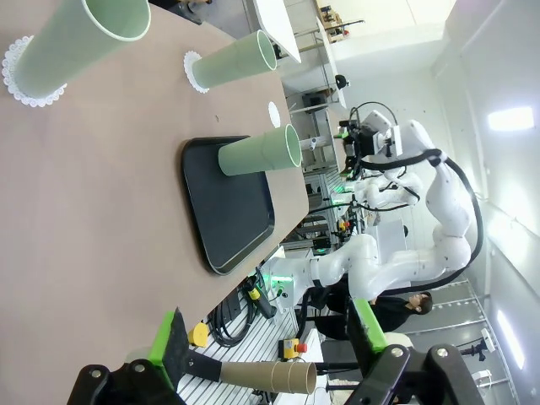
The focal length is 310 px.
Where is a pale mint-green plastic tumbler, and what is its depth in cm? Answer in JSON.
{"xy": [272, 151], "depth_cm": 56.3}
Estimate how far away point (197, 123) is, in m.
0.574
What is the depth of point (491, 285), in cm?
356.8
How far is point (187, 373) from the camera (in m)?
0.604
